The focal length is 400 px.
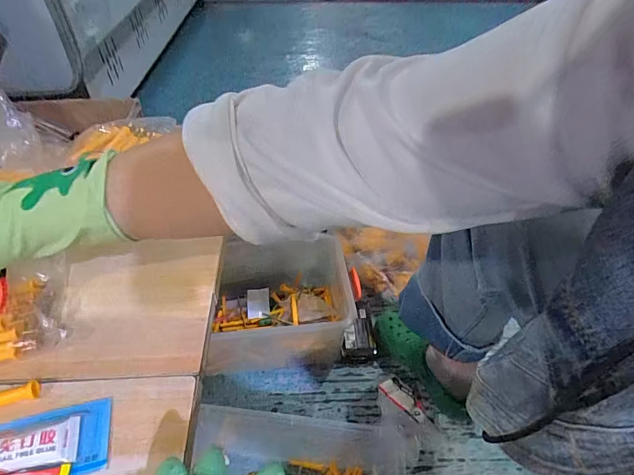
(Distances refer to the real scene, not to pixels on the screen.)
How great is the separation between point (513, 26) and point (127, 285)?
346 mm

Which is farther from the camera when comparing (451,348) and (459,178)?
(451,348)

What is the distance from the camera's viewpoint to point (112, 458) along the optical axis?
252mm

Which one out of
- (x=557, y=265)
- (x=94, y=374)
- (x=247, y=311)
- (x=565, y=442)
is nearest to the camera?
(x=565, y=442)

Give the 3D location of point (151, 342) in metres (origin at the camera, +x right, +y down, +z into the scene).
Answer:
(-0.133, 0.085, 0.317)

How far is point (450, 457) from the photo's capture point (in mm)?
681

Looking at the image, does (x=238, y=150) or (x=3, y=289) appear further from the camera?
(x=3, y=289)

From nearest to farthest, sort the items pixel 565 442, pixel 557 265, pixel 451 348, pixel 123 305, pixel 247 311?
pixel 565 442 → pixel 123 305 → pixel 557 265 → pixel 451 348 → pixel 247 311

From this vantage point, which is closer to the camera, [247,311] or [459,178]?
[459,178]

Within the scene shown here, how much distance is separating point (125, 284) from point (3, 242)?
0.350ft

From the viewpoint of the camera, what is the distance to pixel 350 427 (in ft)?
2.319

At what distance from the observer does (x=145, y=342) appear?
0.316 meters

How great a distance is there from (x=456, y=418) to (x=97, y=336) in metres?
0.642

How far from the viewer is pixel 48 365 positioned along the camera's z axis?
0.985 feet

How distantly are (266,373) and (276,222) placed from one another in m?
0.600

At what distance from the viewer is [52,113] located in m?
0.903

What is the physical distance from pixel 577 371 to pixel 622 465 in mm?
51

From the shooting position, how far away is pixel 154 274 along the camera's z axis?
1.219 ft

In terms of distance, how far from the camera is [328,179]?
233 mm

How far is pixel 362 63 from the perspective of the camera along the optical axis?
0.771 feet

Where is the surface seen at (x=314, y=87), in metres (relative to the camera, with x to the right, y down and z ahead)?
(-0.002, -0.087, 0.237)

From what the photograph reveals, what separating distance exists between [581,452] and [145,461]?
0.850 feet

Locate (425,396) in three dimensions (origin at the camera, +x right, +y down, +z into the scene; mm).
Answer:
(205, 300, 750)
